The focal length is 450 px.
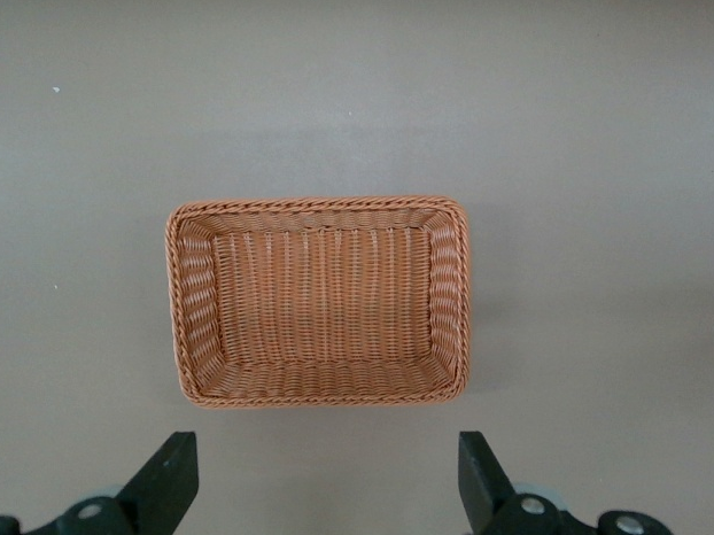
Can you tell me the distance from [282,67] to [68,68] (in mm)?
262

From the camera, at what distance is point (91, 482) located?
1.905ft

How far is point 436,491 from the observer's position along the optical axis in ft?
1.910

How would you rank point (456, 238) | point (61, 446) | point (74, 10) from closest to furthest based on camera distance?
point (456, 238) → point (74, 10) → point (61, 446)

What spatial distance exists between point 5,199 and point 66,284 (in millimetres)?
128

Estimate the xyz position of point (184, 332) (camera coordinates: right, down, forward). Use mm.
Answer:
(-201, 76, 516)

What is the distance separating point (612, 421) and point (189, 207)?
59.1cm

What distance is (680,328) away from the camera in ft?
1.860

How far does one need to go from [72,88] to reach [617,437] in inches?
32.33

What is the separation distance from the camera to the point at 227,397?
1.704 ft

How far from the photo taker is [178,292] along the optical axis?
1.665ft

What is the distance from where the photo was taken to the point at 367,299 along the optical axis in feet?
1.841

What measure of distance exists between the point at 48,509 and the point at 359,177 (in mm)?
599

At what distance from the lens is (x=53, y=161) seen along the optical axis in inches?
21.65

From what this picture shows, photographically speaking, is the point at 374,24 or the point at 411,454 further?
the point at 411,454

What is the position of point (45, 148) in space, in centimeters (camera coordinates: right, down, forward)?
(-38.6, -14.7, 54.9)

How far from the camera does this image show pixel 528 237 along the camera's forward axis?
1.832ft

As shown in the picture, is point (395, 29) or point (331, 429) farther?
point (331, 429)

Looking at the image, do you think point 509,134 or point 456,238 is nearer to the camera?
point 456,238

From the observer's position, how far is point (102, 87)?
1.783 feet

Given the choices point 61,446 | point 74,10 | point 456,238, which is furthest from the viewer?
point 61,446

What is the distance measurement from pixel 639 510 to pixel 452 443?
0.878 ft

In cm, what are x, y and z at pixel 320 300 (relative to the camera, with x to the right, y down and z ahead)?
(-4.6, 4.1, 56.1)
